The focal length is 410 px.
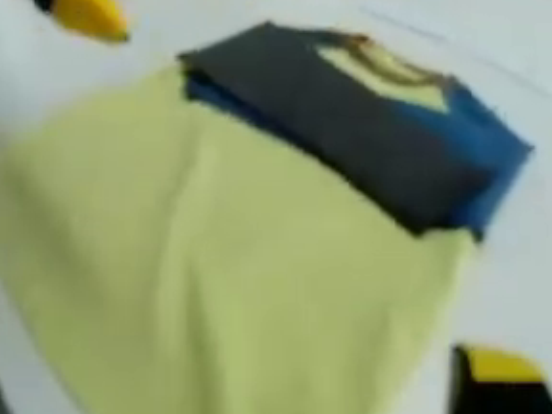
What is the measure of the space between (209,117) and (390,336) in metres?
0.228

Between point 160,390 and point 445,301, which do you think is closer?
point 160,390

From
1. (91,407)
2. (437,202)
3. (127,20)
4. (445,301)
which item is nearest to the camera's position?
(91,407)

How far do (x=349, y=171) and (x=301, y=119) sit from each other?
2.73 inches

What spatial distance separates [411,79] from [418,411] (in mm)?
315

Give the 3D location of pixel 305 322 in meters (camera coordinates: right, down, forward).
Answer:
(0.017, 0.064, 0.215)

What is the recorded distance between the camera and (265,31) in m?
0.453

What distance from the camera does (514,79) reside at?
0.412m

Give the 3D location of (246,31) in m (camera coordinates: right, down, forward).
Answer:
(-0.032, -0.211, 0.453)

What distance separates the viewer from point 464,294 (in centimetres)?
22.9

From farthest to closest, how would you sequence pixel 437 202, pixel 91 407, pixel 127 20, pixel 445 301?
1. pixel 127 20
2. pixel 437 202
3. pixel 445 301
4. pixel 91 407

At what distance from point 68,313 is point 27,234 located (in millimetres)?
76

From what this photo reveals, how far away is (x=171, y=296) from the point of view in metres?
0.223

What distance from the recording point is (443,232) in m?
0.254

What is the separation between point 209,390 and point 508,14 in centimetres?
73.5

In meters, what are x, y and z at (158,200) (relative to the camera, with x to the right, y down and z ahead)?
(-0.081, -0.004, 0.271)

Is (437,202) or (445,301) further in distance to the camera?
(437,202)

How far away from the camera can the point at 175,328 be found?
0.209m

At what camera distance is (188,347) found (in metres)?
0.203

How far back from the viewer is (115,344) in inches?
7.89

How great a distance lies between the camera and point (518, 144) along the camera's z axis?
0.318m

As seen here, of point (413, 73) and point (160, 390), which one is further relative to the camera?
point (413, 73)

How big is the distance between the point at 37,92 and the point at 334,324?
375 millimetres
